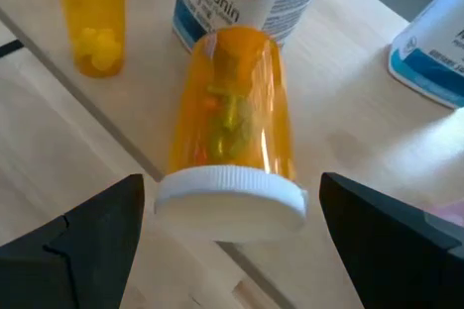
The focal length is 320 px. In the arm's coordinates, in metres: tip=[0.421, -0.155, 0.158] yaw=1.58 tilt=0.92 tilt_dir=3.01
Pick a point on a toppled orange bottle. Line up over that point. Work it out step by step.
Toppled orange bottle: at (228, 111)
Where the gripper would land: (237, 184)
Offset right in the image ~ -0.007 m
Offset up in the image ~ 0.017 m
Image right, in the arm's axes = (cos(yaw), sin(yaw)) = (cos(1.58), sin(1.58)) = (-0.009, 1.000)
Image up, in the arm's axes = (-sin(yaw), cos(yaw)) = (-1.000, -0.009)
Move = offset right * image right + offset up * image up = -0.007 * (-0.009, 1.000) + 0.017 * (-1.000, -0.009) = (-0.017, -0.007) m
New position = tip + move = (0.421, -0.155) + (-0.017, -0.007) = (0.404, -0.162) m
Length of the move = sqrt((-0.017)**2 + (-0.007)**2) = 0.018 m
Lined up to begin with (within 0.02 m)? 0.018 < 0.02, so yes
